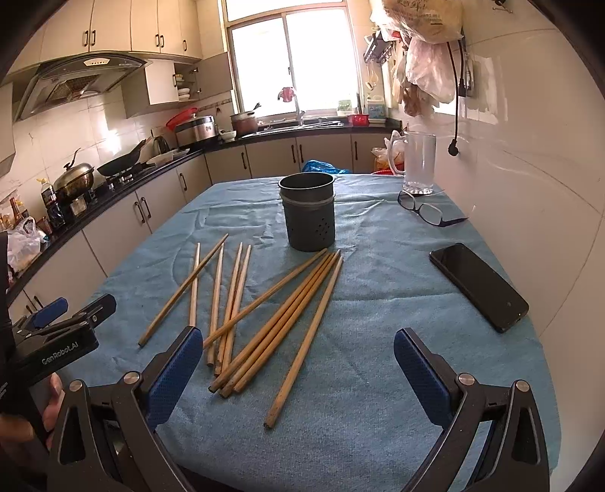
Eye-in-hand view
[request] In a selfie-style mirrored version of this photo, is the black phone on the right side?
[reply] No
[request] Which image direction, left or right, takes a centred tool toward the black phone?
[reply] Right
